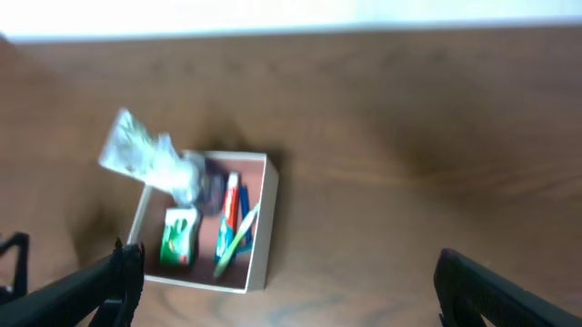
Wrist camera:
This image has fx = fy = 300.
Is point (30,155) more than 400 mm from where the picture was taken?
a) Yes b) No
a
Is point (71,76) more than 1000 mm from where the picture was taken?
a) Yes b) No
b
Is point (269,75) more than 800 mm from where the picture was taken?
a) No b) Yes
a
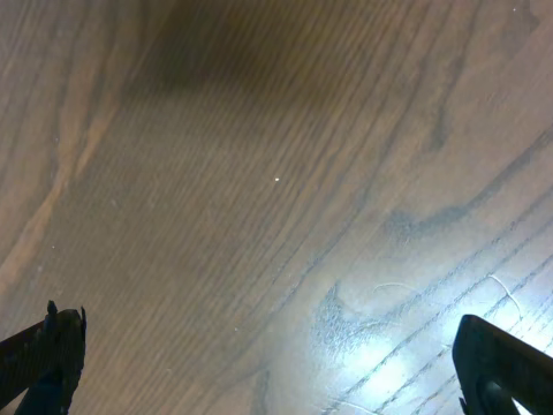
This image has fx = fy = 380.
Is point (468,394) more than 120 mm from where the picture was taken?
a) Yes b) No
b
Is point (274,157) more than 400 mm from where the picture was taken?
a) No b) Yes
a
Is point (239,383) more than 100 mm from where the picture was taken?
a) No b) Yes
b
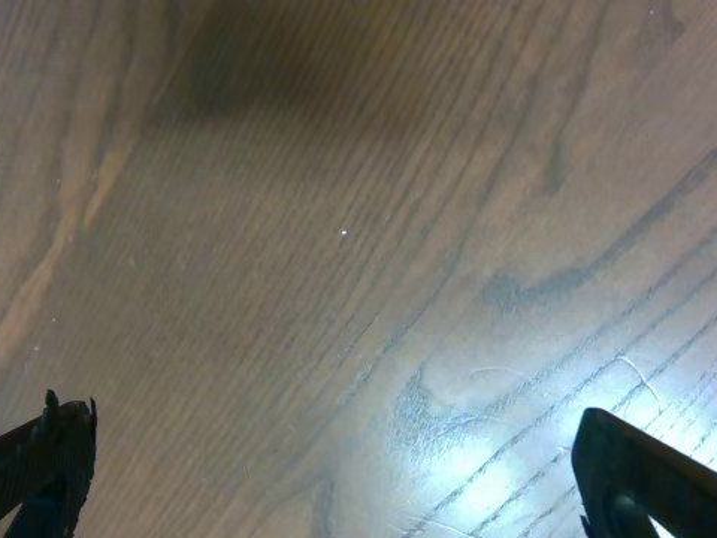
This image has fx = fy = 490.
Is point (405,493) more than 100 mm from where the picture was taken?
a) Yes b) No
a
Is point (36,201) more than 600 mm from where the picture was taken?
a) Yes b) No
b
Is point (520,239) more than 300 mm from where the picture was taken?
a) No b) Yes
a
